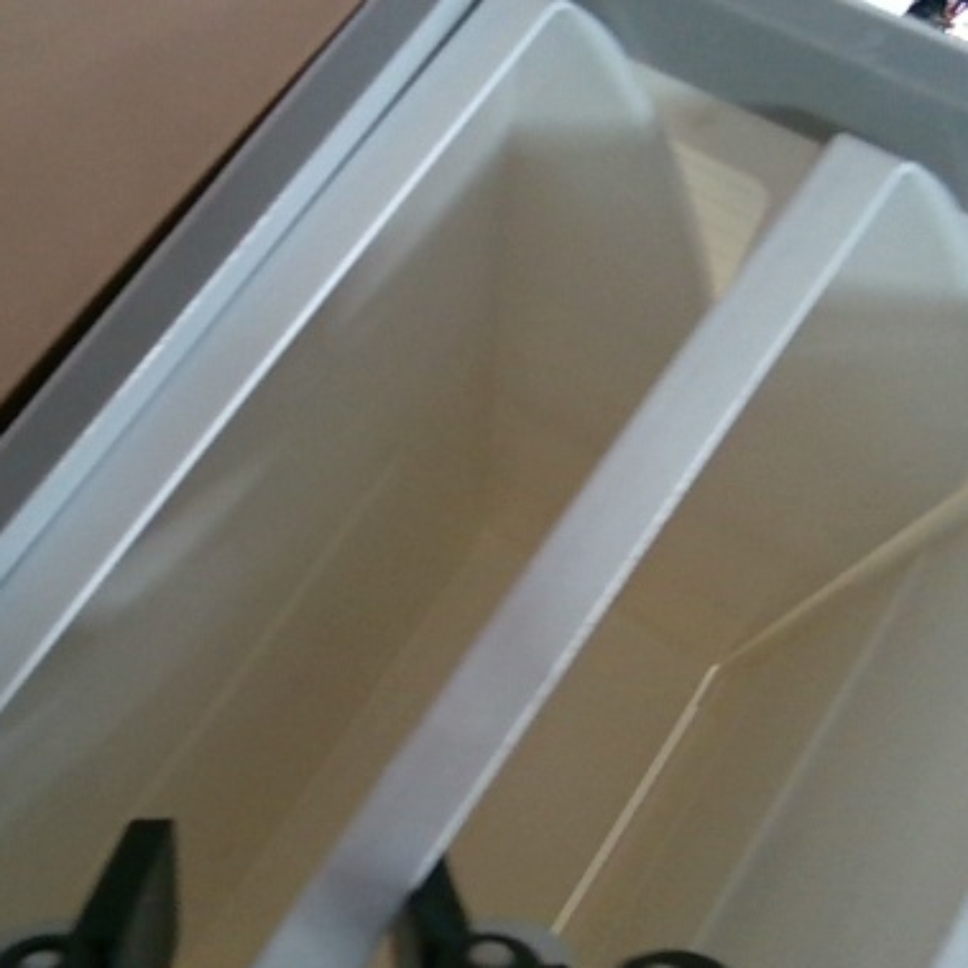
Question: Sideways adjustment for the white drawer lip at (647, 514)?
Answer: It comes to 55 mm to the right.

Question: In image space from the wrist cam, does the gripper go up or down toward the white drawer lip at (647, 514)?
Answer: Move the hand up.

